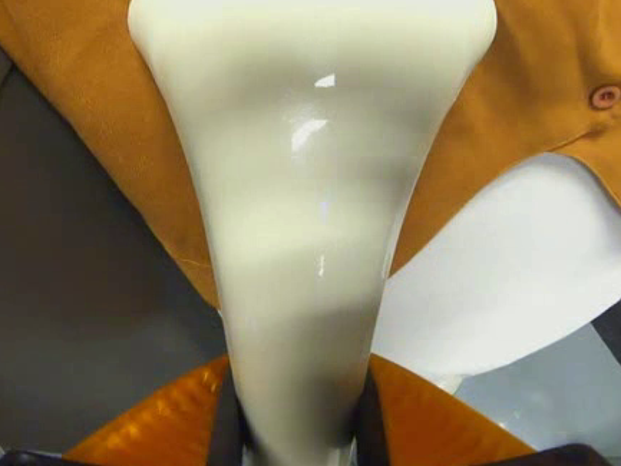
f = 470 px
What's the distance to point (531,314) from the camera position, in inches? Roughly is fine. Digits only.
11
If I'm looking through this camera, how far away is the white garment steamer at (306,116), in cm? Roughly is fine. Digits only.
11
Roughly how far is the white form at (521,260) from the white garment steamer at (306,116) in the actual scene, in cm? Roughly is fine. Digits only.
19
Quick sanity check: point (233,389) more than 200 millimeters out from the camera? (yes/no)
no
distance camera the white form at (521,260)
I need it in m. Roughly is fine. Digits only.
0.25
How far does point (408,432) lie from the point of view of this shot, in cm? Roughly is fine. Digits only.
10
